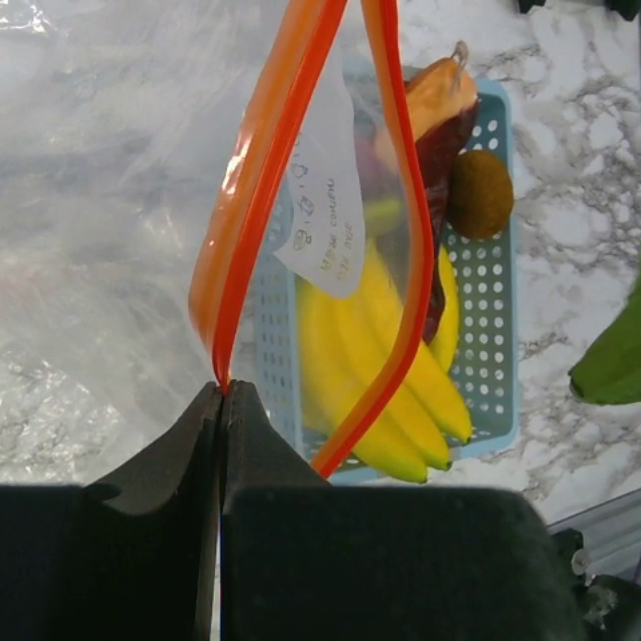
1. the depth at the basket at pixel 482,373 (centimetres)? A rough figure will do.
46 cm
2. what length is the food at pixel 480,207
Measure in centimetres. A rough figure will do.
7 cm
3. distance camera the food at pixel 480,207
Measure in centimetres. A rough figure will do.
40 cm
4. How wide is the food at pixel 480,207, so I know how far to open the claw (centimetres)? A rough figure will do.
5 cm
